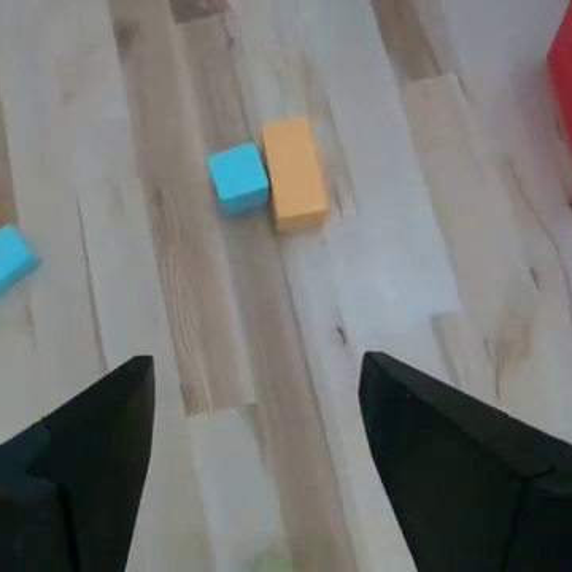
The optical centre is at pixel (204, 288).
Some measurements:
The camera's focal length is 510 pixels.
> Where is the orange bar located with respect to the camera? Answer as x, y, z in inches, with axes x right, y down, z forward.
[1.9, -2.7, 11.8]
